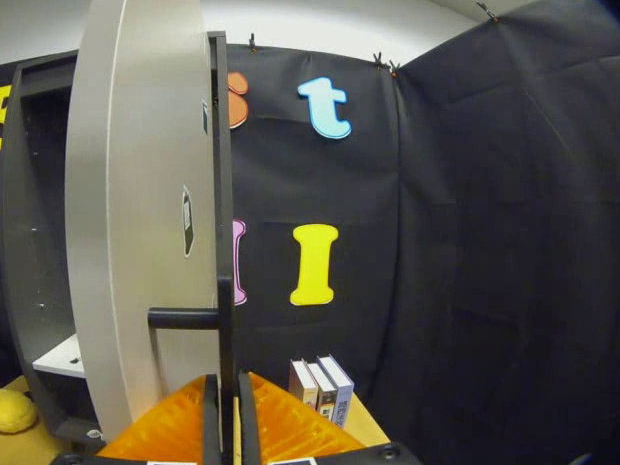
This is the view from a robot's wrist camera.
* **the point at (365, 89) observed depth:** 103 centimeters
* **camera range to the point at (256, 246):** 90 centimeters
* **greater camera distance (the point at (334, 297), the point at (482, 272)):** the point at (334, 297)
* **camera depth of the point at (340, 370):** 57 centimeters
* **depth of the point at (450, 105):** 81 centimeters
